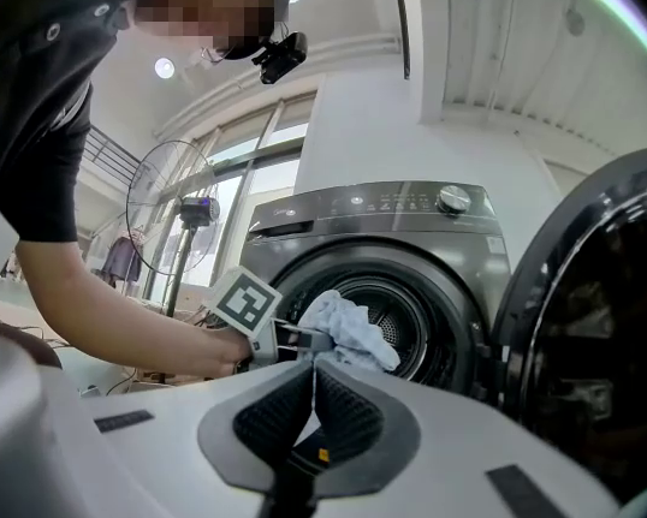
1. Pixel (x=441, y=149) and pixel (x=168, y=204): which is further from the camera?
pixel (x=168, y=204)
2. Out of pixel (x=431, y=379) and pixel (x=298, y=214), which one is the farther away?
pixel (x=431, y=379)
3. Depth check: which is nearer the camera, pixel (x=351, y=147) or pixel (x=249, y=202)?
pixel (x=351, y=147)
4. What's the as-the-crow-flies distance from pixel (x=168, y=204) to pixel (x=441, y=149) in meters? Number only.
4.13
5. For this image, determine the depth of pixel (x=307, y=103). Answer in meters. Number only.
2.66
